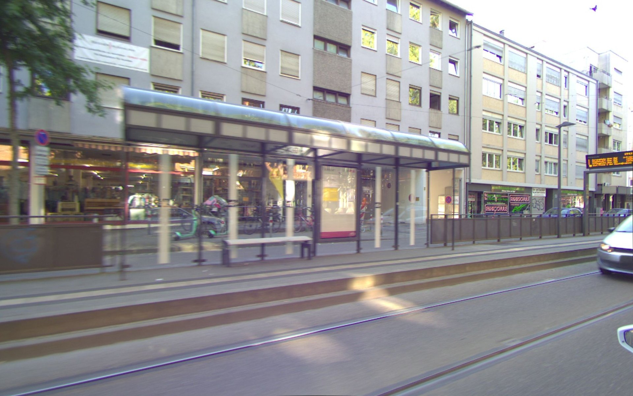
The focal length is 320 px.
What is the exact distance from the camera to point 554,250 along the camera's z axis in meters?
8.71

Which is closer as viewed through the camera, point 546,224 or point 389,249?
point 389,249

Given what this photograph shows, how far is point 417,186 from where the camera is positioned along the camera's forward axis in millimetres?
22793

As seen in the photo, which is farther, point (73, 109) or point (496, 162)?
point (496, 162)

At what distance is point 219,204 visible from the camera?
14.9m

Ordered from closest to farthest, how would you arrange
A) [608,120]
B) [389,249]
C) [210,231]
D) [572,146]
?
[389,249] → [210,231] → [572,146] → [608,120]

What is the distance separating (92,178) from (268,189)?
84.2ft

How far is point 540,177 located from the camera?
30.3m

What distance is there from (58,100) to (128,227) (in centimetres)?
484

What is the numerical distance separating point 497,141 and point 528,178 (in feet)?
18.1

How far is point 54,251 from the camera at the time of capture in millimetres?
5251

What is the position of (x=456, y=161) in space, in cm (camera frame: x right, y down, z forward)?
(349, -95, 825)

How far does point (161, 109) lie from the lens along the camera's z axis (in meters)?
4.77

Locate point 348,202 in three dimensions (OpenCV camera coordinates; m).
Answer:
(0.74, 0.05, 8.19)

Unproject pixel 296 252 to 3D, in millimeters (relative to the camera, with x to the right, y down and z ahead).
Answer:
(-535, 1193, 7774)

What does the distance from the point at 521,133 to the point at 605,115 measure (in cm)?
1786

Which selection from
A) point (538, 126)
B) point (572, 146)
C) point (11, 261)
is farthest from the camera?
point (572, 146)

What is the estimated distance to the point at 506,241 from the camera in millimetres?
10764

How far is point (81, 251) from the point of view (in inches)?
214

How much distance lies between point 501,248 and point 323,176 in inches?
201

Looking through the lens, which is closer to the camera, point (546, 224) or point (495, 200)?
point (546, 224)

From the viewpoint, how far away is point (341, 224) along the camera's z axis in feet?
27.0

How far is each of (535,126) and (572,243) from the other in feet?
82.4
